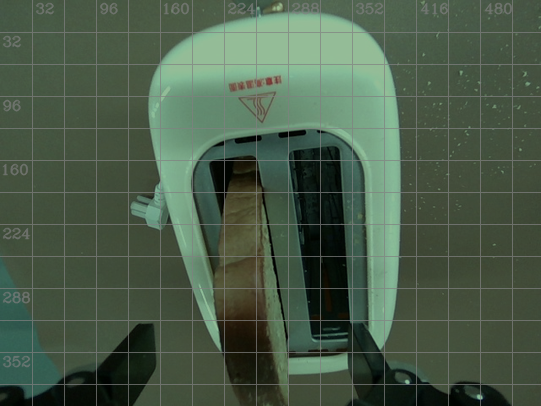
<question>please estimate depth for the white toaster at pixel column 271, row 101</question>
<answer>14.8 cm.</answer>
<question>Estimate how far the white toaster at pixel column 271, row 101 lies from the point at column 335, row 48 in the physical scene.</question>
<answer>3.6 cm.</answer>
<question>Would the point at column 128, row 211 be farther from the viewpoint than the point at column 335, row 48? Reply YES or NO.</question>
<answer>YES.</answer>
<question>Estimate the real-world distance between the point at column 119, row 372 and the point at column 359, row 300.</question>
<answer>13.0 cm.</answer>
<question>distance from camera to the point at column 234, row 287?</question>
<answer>12.5 cm.</answer>
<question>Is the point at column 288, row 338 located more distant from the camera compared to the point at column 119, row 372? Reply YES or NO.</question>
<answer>YES.</answer>
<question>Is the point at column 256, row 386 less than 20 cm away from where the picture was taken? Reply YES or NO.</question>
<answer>YES.</answer>
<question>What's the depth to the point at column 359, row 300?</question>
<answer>19.3 cm.</answer>
